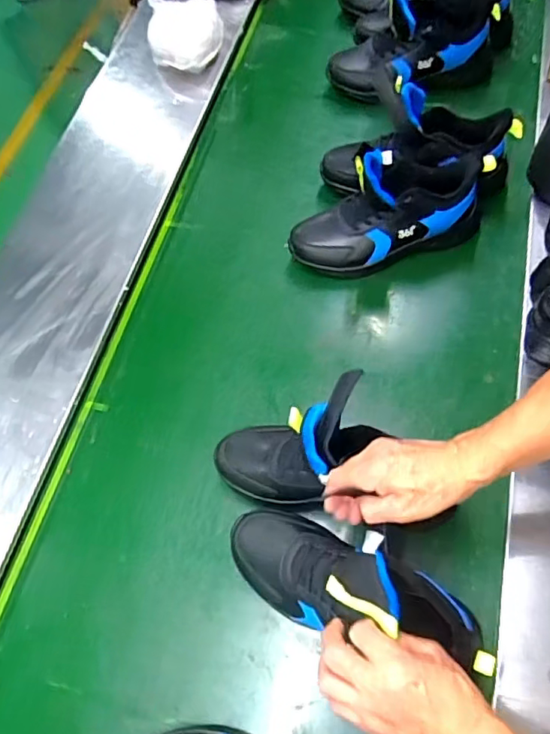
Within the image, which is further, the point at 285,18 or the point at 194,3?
the point at 285,18

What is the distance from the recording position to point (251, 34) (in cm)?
124.0

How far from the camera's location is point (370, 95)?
100.4 cm

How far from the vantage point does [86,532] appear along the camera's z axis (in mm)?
695

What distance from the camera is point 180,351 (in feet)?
2.668

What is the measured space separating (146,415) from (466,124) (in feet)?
2.084

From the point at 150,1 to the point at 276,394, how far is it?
34.96 inches

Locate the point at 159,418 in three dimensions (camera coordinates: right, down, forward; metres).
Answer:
(-0.158, 0.075, 0.763)

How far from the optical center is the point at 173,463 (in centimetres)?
72.7

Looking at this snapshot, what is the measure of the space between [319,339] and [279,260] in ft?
0.565

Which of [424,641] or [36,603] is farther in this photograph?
[36,603]

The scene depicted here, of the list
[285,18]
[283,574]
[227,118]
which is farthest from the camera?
[285,18]

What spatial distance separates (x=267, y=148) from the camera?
1.024 meters

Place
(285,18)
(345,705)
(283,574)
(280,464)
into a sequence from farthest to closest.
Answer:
1. (285,18)
2. (280,464)
3. (283,574)
4. (345,705)

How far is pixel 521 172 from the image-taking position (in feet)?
2.794

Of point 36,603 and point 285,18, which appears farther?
point 285,18

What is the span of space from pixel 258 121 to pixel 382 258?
457mm

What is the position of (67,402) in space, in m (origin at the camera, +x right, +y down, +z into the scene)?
(-0.282, 0.052, 0.767)

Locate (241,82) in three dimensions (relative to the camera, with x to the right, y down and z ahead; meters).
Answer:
(-0.061, -0.563, 1.123)

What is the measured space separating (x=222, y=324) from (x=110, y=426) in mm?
218

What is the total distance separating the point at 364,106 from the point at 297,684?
3.059 ft

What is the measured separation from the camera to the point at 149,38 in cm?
114.7

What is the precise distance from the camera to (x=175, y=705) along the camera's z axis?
1.890 feet
